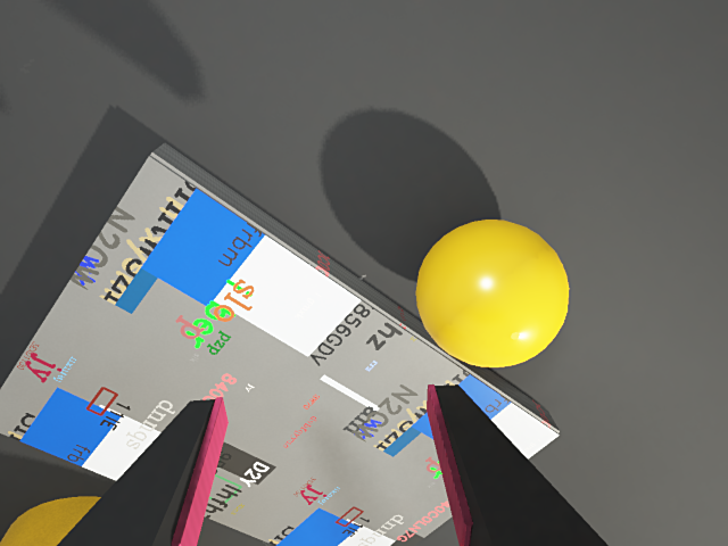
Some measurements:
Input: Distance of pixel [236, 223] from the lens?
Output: 13 cm
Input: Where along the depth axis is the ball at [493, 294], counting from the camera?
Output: 12 cm
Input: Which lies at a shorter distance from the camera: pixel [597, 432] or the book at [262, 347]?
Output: the book at [262, 347]
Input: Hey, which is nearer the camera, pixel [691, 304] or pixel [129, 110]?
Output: pixel [129, 110]
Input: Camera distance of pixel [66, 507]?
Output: 19 cm
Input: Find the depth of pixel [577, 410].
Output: 19 cm
